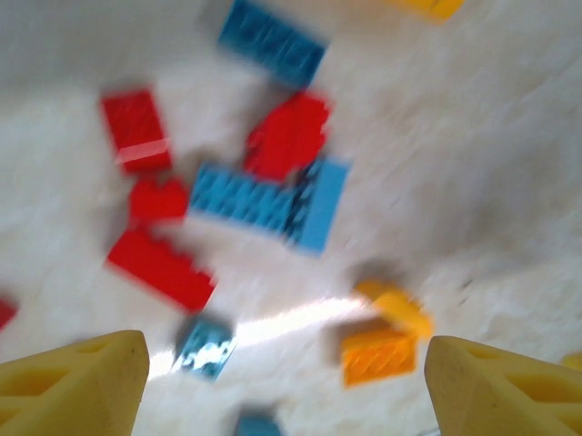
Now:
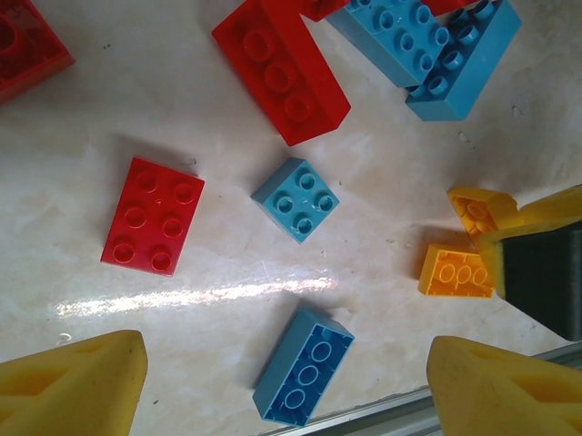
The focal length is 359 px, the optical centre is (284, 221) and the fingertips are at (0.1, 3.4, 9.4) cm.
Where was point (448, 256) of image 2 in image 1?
[361, 350]
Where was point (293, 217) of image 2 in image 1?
[200, 369]
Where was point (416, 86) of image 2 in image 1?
[281, 235]
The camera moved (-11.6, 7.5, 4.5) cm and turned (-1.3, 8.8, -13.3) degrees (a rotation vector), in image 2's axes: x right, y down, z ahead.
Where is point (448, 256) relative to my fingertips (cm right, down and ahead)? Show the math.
Same point in image 1: (361, 350)
Lens distortion: small
Corrected for the turn = (361, 350) rotated by (1.3, -8.8, 13.3) degrees = (275, 347)
Disparity in x = 275 − 448 = -173 px
Pixels from centre = 275 − 284 = -9 px
Depth = (focal length × move right − pixels from centre × move ahead) ÷ disparity = (359 × (-11.6) − (-9) × 4.5) ÷ (-173) = (-4164.4 − (-40.5)) ÷ (-173) = -4123.9 ÷ (-173) = 23.8 cm
Right of the camera = (x − centre x) × depth ÷ focal length = (448 − 284) × 23.8 ÷ 359 = 10.9 cm
Down from the camera = (y − centre y) × depth ÷ focal length = (256 − 221) × 23.8 ÷ 359 = 2.3 cm
Offset = (right, down, depth) − fingertips = (10.9, 2.3, 23.8) − (0.1, 3.4, 9.4) = (10.8, -1.1, 14.4) cm
Would closing now pinch that exact spot? no
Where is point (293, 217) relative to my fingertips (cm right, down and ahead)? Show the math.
Same point in image 1: (200, 369)
Lens distortion: small
Corrected for the turn = (200, 369) rotated by (1.3, -8.8, 13.3) degrees = (107, 337)
Disparity in x = 107 − 293 = -186 px
Pixels from centre = 107 − 284 = -177 px
Depth = (focal length × move right − pixels from centre × move ahead) ÷ disparity = (359 × (-11.6) − (-177) × 4.5) ÷ (-186) = (-4164.4 − (-796.5)) ÷ (-186) = -3367.9 ÷ (-186) = 18.1 cm
Right of the camera = (x − centre x) × depth ÷ focal length = (293 − 284) × 18.1 ÷ 359 = 0.5 cm
Down from the camera = (y − centre y) × depth ÷ focal length = (217 − 221) × 18.1 ÷ 359 = -0.2 cm
Offset = (right, down, depth) − fingertips = (0.5, -0.2, 18.1) − (0.1, 3.4, 9.4) = (0.4, -3.6, 8.7) cm
Would closing now pinch that exact spot? no
